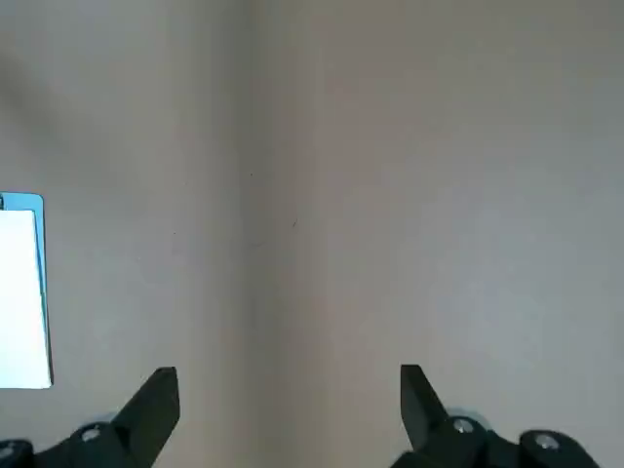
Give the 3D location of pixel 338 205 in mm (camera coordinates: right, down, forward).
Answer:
(39, -47, 585)

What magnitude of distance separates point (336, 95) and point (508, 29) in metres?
0.269

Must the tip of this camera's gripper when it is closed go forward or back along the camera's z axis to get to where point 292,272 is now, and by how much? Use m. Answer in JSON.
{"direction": "forward", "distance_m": 0.442}

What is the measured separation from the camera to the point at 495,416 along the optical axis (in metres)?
0.607

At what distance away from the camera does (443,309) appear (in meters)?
0.595

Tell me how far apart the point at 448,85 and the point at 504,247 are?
0.262 meters

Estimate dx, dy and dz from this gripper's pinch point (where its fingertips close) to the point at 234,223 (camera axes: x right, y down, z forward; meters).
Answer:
(-0.115, -0.073, 0.437)

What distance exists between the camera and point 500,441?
10.0 cm

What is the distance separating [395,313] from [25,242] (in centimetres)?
60.0

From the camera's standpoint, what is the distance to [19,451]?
0.300 ft

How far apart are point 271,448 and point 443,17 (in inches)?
28.76

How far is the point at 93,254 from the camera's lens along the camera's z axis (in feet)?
1.978

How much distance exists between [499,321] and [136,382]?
1.964ft

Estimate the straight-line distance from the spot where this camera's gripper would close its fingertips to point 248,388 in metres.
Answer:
0.510

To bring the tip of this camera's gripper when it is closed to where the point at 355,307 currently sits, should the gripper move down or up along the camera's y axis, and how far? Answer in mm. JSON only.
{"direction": "down", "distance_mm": 59}

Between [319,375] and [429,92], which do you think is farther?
[319,375]

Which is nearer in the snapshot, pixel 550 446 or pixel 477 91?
pixel 550 446

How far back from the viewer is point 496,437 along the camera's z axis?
101 millimetres

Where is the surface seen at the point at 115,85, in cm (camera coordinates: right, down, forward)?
(-30.4, -23.2, 57.6)

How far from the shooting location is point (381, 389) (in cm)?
61.0

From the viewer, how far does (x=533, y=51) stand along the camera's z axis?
553 millimetres

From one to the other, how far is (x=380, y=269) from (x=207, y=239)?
277 millimetres

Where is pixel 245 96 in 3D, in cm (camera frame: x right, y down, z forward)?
(-10.4, -21.3, 57.3)

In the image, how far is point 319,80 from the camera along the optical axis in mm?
568
